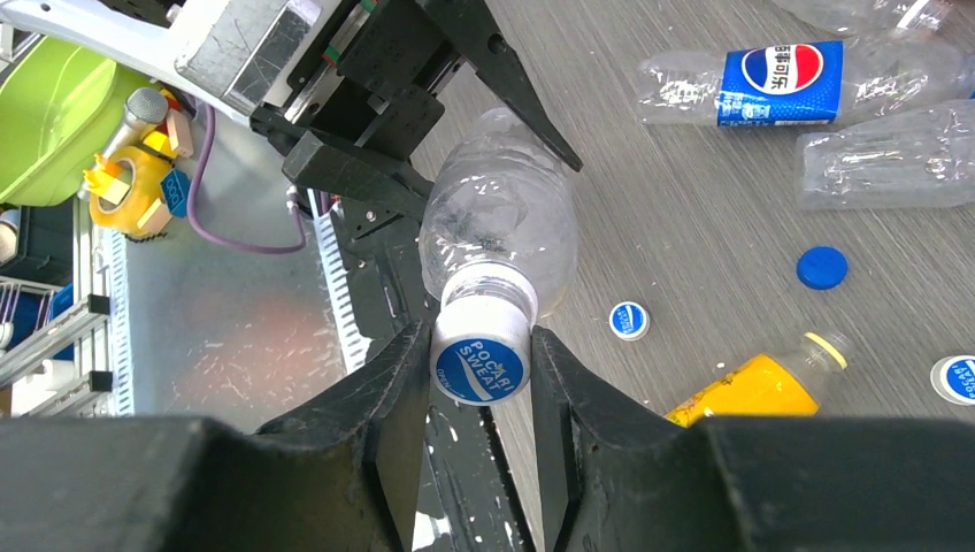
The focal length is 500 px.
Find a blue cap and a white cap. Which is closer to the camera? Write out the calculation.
Blue cap: pixel (823, 267), depth ~ 35.1 cm
White cap: pixel (952, 373), depth ~ 30.6 cm
Comparison: 30.6 < 35.1
Answer: white cap
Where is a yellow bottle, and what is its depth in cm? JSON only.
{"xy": [776, 385], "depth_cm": 31.4}
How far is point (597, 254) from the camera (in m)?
0.43
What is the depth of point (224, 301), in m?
0.61
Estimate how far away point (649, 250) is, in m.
0.42
